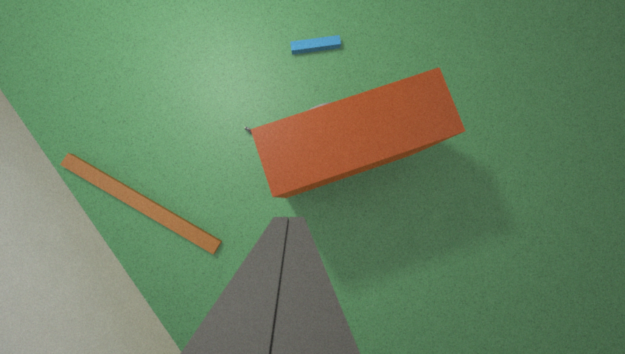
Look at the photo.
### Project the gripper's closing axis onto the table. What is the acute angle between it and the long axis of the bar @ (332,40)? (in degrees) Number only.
8

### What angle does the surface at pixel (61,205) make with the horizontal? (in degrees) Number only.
90

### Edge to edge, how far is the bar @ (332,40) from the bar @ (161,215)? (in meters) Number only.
0.29

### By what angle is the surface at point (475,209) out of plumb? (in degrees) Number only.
90

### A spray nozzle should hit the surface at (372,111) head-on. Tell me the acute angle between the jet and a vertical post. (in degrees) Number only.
0

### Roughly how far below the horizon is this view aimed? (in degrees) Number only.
85

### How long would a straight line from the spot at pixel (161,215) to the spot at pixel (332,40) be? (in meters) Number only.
0.35

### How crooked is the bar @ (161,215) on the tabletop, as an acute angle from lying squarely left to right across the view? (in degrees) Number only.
29

